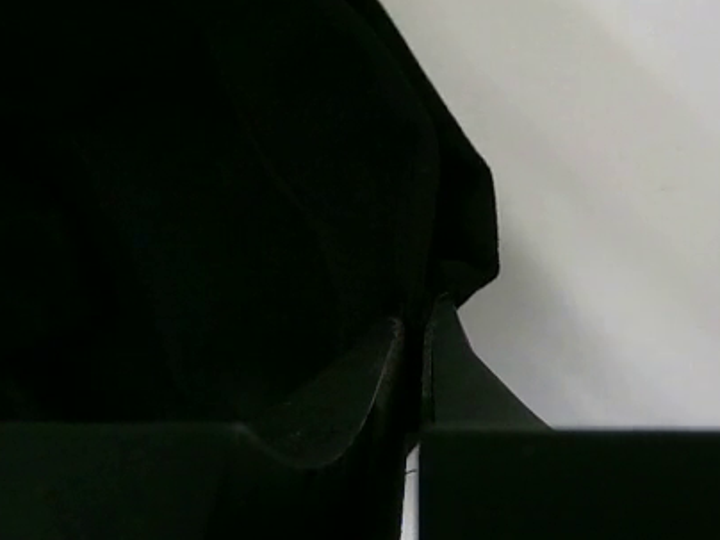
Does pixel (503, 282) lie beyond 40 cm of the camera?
no
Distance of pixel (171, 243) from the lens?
It's roughly 27.1 cm from the lens.
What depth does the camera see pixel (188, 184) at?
About 26.9 cm.
